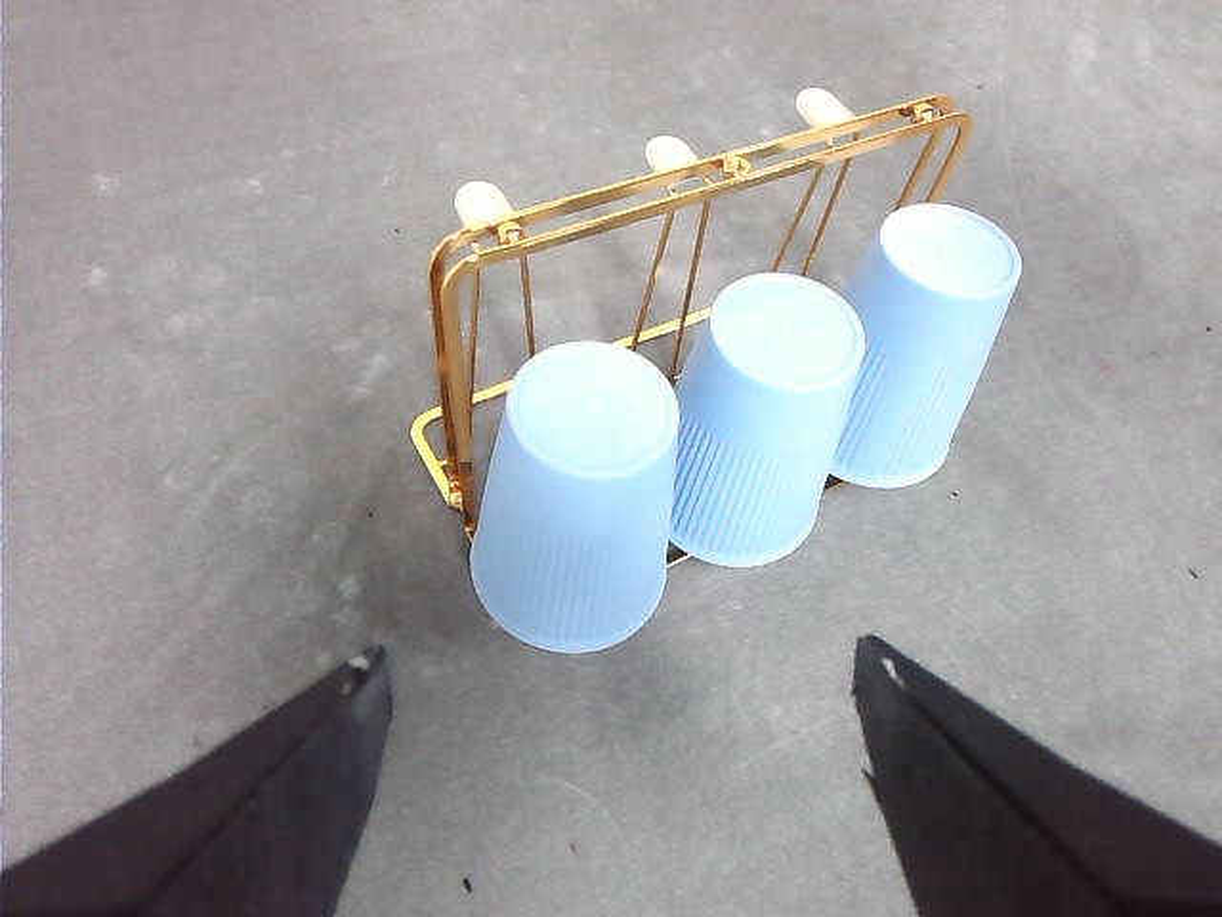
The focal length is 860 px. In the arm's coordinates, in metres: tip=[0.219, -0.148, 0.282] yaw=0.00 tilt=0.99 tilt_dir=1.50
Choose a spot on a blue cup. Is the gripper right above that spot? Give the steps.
Blue cup: pixel (930, 287)
Spot straight below the gripper: below the picture
Gap right in the picture ≈ 0.126 m
Gap up in the picture ≈ 0.199 m
Picture right, in the arm's axes = (cos(yaw), sin(yaw)) = (cos(0.00), sin(0.00)) = (1.000, 0.000)
Picture up, in the arm's axes = (-sin(yaw), cos(yaw)) = (0.000, 1.000)
Move = gap right × picture right + gap up × picture up = 0.126 × (1.000, 0.000) + 0.199 × (0.000, 1.000) = (0.126, 0.199) m
Goal = tip + move = (0.219, -0.148) + (0.126, 0.199) = (0.345, 0.051) m
Length of the move = √(0.126² + 0.199²) = 0.236 m
Lined up (within 0.02 m)? 0.236 ≥ 0.02, so no
